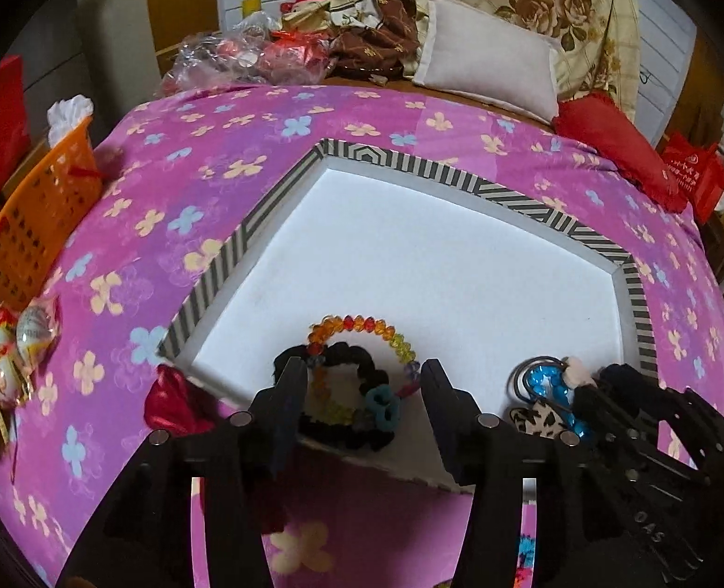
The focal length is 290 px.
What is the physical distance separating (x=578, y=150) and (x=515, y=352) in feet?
1.389

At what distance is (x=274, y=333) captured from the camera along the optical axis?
17.5 cm

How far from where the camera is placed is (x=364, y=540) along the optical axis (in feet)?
0.370

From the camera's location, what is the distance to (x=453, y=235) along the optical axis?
0.741 feet

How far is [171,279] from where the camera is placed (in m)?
0.195

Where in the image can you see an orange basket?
(35, 217)

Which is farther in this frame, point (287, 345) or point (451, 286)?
point (451, 286)

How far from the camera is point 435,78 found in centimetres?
54.4

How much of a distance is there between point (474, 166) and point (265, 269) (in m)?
0.247

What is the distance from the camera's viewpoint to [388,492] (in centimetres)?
12.9

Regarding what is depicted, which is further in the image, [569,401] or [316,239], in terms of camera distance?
[316,239]

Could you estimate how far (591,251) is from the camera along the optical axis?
214mm

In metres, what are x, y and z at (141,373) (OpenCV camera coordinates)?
(-0.156, 0.056, 0.154)

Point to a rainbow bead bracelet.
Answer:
(361, 324)

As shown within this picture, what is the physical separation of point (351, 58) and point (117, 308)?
2.290 feet

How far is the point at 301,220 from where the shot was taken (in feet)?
0.741

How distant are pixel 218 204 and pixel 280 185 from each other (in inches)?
3.46

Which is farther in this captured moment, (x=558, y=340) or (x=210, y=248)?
(x=210, y=248)

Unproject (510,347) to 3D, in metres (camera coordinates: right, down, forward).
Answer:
(0.102, 0.036, 0.177)

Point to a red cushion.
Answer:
(613,142)
